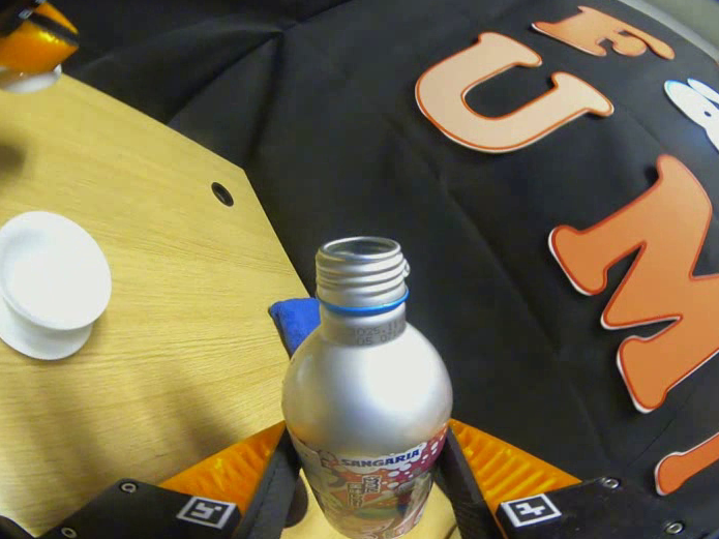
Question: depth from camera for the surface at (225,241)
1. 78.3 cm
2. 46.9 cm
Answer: 2

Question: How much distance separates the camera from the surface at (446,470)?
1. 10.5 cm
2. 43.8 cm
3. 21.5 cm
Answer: 1

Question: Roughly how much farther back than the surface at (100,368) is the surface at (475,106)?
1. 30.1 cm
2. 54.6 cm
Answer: 1

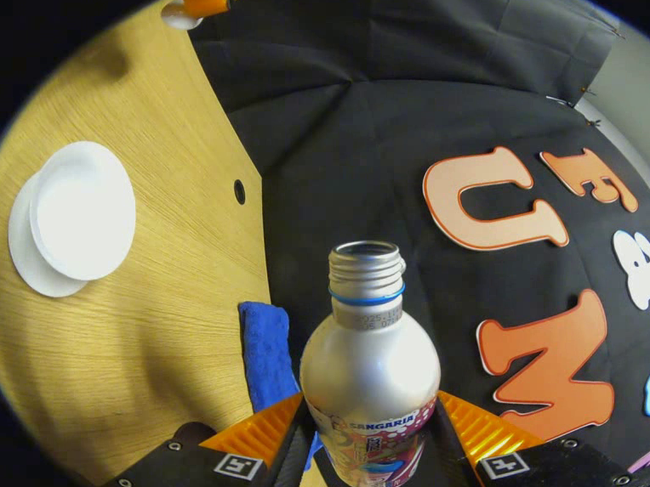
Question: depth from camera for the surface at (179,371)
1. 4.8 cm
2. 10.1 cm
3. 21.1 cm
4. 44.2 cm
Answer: 3

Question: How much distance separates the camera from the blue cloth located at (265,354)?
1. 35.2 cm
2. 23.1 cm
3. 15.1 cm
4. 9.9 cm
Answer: 1

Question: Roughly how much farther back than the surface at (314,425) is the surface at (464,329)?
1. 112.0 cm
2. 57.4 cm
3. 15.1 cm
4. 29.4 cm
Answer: 4

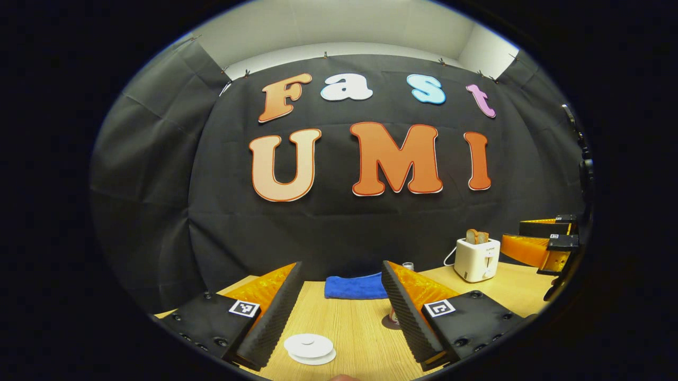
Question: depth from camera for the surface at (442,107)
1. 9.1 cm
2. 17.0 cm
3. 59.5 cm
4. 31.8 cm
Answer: 3

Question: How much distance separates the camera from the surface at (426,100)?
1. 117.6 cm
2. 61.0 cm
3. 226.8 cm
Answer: 2

